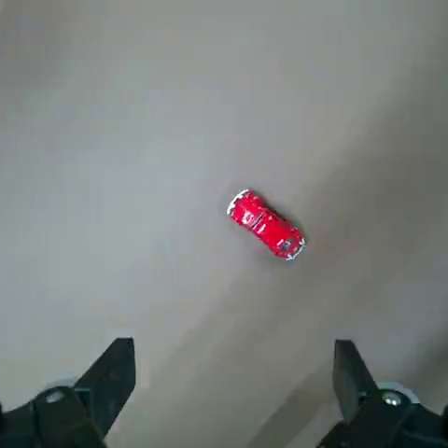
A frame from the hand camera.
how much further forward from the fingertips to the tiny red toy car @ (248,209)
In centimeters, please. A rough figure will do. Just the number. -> 34
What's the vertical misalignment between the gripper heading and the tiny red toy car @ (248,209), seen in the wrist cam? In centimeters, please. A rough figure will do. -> up 3
